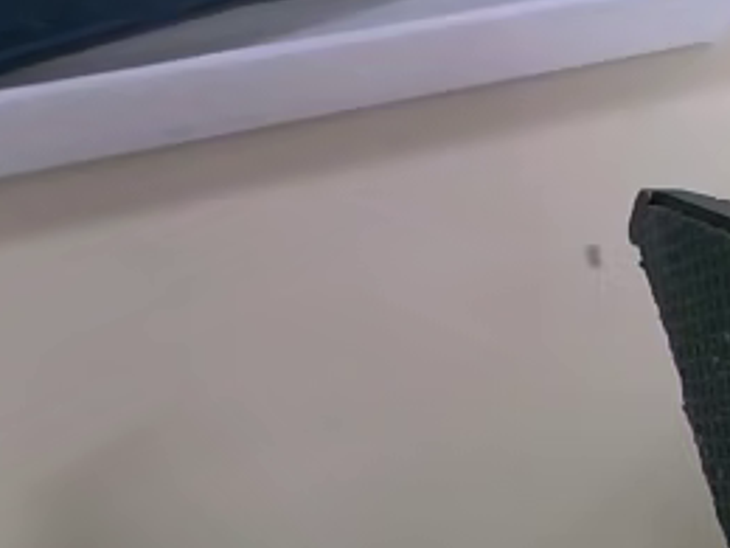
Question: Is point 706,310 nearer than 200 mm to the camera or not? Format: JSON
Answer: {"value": true}

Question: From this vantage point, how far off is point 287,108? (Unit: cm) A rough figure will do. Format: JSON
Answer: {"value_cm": 17}

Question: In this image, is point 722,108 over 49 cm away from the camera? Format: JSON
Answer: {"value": false}

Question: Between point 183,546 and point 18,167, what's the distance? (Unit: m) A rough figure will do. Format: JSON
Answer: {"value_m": 0.06}

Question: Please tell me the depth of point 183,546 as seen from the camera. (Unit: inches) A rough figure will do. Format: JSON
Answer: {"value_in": 5}

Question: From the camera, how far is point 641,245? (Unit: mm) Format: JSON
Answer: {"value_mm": 108}

